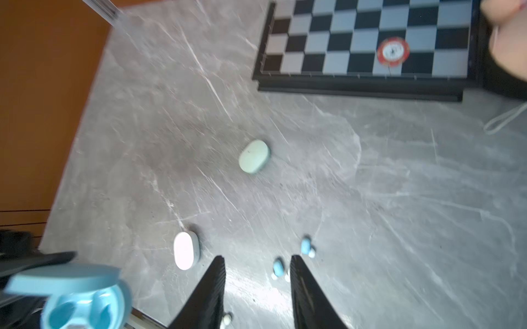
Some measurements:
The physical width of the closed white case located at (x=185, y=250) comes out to 4.8 centimeters.
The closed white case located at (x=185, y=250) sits 32.9 centimeters from the camera.
